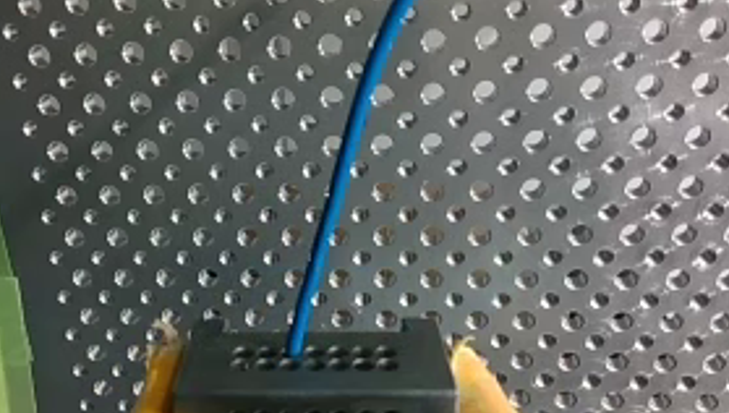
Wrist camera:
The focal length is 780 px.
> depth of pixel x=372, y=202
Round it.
Approx. 33 centimeters.
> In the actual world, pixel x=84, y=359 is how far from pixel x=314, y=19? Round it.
Approx. 20 centimeters.
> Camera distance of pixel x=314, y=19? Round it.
Approx. 31 centimeters.
